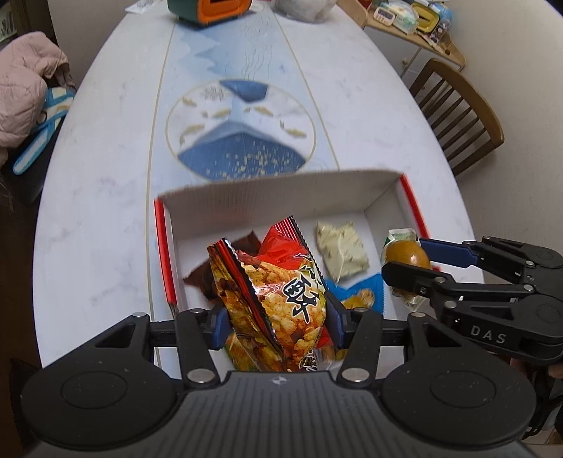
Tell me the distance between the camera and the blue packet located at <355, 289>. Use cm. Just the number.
31.1
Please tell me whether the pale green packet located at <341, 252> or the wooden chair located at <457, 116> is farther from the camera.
wooden chair
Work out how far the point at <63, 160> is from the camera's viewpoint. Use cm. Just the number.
30.9
